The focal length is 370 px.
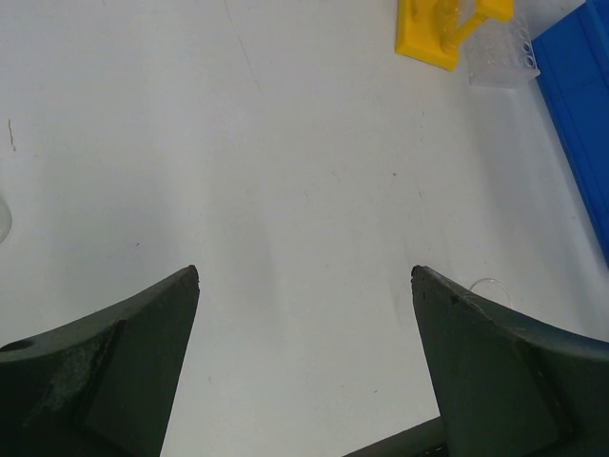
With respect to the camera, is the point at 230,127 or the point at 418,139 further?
the point at 418,139

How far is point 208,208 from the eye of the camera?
0.319 meters

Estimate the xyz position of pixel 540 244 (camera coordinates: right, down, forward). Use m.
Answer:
(0.281, 0.015, 0.446)

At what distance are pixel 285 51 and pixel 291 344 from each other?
11.06 inches

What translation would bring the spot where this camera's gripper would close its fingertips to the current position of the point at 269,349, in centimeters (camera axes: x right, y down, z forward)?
(-3.1, 8.4, 16.9)

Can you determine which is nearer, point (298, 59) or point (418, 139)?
point (298, 59)

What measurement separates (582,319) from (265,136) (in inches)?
17.17

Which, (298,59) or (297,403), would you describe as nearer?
(297,403)

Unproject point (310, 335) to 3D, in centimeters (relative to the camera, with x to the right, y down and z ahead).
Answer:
(0.3, 9.3, 33.2)

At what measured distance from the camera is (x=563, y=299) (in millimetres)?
445

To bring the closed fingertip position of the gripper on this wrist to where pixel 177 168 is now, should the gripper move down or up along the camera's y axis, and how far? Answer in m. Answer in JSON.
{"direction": "up", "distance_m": 0.071}

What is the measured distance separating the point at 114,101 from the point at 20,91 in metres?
0.065

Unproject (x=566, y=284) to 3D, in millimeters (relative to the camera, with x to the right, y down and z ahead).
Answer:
(317, 64, 450)

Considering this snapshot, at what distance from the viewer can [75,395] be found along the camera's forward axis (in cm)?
7.3

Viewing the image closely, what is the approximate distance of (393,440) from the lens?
1.130ft

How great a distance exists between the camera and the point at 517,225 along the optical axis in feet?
1.438

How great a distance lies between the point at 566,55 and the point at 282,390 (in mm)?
509

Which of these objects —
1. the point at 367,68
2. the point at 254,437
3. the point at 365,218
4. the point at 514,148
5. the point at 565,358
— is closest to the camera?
the point at 565,358

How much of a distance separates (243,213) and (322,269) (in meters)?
0.089

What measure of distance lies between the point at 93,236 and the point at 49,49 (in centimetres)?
15.5

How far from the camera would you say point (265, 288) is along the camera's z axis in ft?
1.065

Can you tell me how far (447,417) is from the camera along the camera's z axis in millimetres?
110

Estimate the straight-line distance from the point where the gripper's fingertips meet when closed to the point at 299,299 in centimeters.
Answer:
19.0

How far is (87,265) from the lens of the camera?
0.280 m

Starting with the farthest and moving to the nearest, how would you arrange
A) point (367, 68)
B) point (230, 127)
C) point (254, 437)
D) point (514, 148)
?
point (514, 148) → point (367, 68) → point (230, 127) → point (254, 437)

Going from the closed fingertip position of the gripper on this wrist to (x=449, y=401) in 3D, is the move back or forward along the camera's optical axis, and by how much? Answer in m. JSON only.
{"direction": "back", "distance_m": 0.041}

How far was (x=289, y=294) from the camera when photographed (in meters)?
0.332
